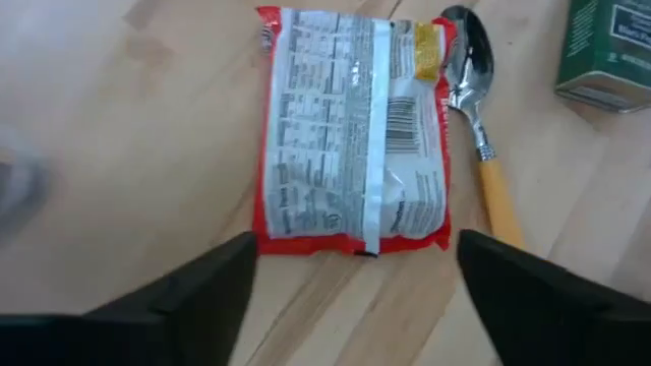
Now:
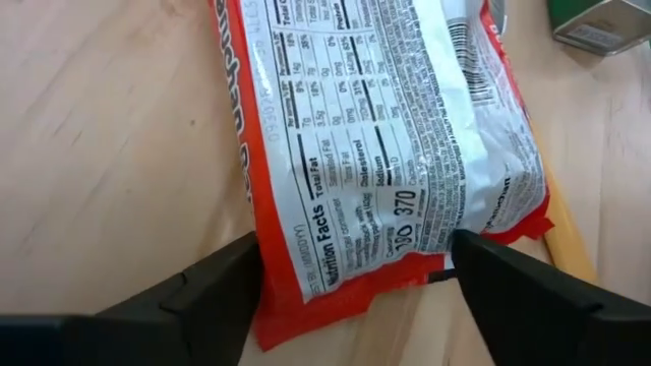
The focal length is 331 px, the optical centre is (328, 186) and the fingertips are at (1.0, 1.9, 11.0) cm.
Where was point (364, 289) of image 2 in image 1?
[310, 244]
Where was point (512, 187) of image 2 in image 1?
[408, 208]
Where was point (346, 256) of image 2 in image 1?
[296, 219]
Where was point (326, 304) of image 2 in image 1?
[285, 244]
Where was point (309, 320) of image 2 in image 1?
[274, 248]
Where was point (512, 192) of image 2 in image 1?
[410, 211]
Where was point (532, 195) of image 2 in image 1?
[431, 217]
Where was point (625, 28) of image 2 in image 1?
[627, 94]
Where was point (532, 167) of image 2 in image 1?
[431, 199]
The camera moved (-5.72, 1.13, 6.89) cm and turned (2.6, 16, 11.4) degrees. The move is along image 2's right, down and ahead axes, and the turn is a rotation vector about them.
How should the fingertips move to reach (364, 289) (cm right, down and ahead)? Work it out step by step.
In image 1: (310, 244)
Lens distortion: small
Without the rotation = (310, 244) rotated by (-2.6, -16, -11.4) degrees = (228, 275)
Shift in x = 228 − 364 = -136 px
Pixels from centre = 228 − 328 = -100 px
Depth = (focal length × move right − pixels from centre × move ahead) / shift = (331 × (-5.72) − (-100) × 6.89) / (-136) = (-1893.32 − (-689)) / (-136) = -1204.32 / (-136) = 8.9 cm
Right of the camera = (x − centre x) × depth / focal length = (364 − 328) × 8.9 / 331 = 1.0 cm
Down from the camera = (y − centre y) × depth / focal length = (289 − 186) × 8.9 / 331 = 2.8 cm
From the fingertips = (right, down, depth) − fingertips = (1.0, 2.8, 8.9) − (1.0, 1.9, 11.0) = (0.0, 0.9, -2.1) cm
Is that point where the fingertips would close? yes
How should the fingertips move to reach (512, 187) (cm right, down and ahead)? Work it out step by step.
In image 1: (408, 208)
Lens distortion: small
Without the rotation = (408, 208) rotated by (-2.6, -16, -11.4) degrees = (319, 215)
Shift in x = 319 − 512 = -193 px
Pixels from centre = 319 − 328 = -9 px
Depth = (focal length × move right − pixels from centre × move ahead) / shift = (331 × (-5.72) − (-9) × 6.89) / (-193) = (-1893.32 − (-62.01)) / (-193) = -1831.31 / (-193) = 9.5 cm
Right of the camera = (x − centre x) × depth / focal length = (512 − 328) × 9.5 / 331 = 5.3 cm
Down from the camera = (y − centre y) × depth / focal length = (187 − 186) × 9.5 / 331 = 0.0 cm
From the fingertips = (right, down, depth) − fingertips = (5.3, 0.0, 9.5) − (1.0, 1.9, 11.0) = (4.3, -1.9, -1.5) cm
Is that point where the fingertips would close? no
